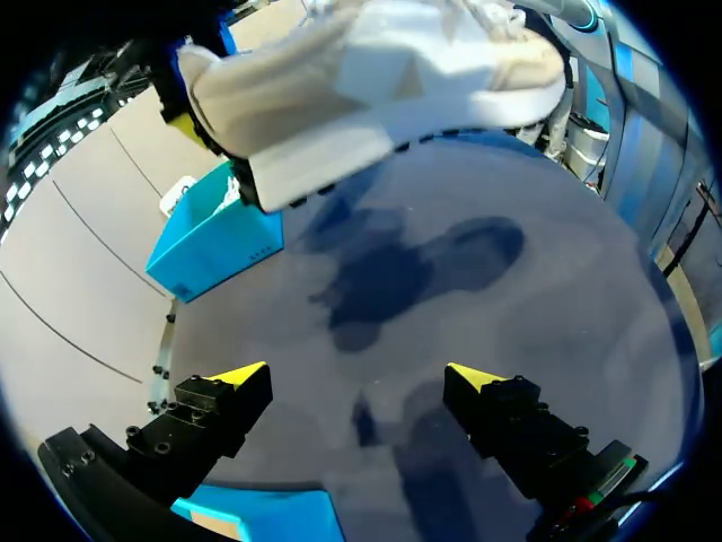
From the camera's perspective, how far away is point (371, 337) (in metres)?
0.292

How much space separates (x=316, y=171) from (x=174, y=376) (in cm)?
50.3

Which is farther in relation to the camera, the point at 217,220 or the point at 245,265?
the point at 245,265

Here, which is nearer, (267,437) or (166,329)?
(267,437)

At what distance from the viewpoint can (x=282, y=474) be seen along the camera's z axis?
8.31 inches

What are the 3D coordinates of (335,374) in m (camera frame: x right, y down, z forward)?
(-0.029, 0.120, 0.277)

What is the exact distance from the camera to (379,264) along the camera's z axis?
35.2 cm

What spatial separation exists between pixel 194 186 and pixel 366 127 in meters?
0.748

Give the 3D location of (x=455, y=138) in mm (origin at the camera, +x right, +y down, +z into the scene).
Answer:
(251, -360, 510)

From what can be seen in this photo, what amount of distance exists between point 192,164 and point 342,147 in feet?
8.764

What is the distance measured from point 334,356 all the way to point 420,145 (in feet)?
1.744

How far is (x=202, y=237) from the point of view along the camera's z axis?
14.31 inches

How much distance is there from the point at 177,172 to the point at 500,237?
2673 millimetres

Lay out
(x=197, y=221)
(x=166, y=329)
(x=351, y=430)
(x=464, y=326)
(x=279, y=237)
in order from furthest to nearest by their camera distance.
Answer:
1. (x=166, y=329)
2. (x=197, y=221)
3. (x=279, y=237)
4. (x=464, y=326)
5. (x=351, y=430)

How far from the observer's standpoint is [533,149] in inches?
16.02

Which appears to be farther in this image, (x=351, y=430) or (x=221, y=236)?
(x=221, y=236)

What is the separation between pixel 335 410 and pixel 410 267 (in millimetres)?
215

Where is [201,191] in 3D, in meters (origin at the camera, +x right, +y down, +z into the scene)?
(-0.506, -0.274, 0.611)

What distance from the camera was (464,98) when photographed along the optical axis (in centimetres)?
9.1

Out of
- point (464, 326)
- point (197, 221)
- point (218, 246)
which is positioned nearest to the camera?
point (464, 326)

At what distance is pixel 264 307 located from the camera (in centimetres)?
37.6

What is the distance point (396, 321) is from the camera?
0.964 feet

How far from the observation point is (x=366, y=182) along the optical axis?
1.612ft
